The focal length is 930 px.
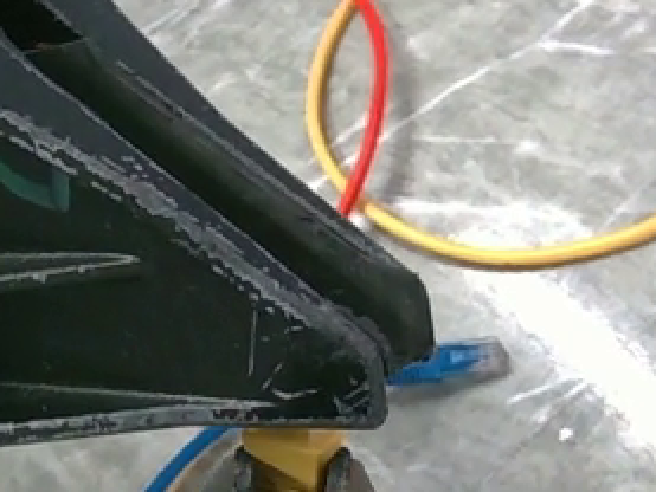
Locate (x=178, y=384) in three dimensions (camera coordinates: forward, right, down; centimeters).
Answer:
(13.0, -2.1, 2.0)

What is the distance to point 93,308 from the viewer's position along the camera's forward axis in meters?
0.130

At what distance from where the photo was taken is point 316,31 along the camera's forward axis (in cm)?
42.8

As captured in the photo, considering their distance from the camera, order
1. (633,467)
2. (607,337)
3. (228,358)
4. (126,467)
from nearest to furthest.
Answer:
(228,358) < (633,467) < (607,337) < (126,467)

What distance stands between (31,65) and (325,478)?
7.1cm

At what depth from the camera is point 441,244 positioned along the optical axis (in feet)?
1.146

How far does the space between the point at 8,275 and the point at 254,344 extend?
0.036 m

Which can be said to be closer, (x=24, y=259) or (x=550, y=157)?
(x=24, y=259)

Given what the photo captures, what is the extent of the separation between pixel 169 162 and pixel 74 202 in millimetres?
14

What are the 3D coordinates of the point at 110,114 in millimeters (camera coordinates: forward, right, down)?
(130, -30, -18)

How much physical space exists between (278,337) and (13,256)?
0.041 metres

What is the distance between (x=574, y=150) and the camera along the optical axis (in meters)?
0.348

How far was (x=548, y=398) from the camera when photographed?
1.023ft

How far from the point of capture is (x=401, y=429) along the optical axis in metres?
0.331

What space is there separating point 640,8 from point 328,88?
0.424 ft

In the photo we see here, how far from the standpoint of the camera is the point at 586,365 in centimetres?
31.1

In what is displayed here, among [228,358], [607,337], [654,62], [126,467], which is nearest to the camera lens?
[228,358]

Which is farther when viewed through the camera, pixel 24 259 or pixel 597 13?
pixel 597 13

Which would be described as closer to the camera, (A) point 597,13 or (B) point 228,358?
(B) point 228,358

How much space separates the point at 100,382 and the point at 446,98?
0.271 meters

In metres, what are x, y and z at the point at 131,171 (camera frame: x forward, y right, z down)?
(0.119, -0.025, -0.009)

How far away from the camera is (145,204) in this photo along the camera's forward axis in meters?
0.118

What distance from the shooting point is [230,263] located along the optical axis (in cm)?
11.8
